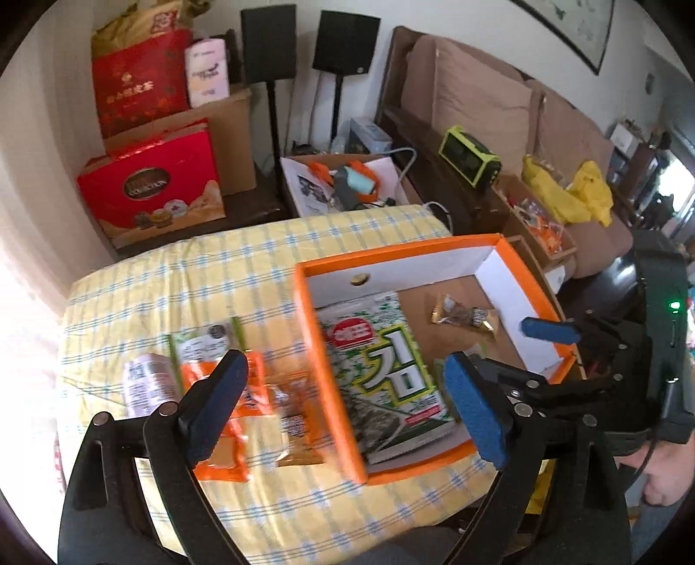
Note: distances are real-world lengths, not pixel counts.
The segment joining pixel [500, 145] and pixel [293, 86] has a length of 30.7 inches.
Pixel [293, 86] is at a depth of 29.9 inches.
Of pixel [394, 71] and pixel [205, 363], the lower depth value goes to pixel [205, 363].
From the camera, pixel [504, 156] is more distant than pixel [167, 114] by 15.2 inches.
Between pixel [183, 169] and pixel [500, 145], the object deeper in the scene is pixel [500, 145].
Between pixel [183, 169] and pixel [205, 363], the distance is 17.6 inches.
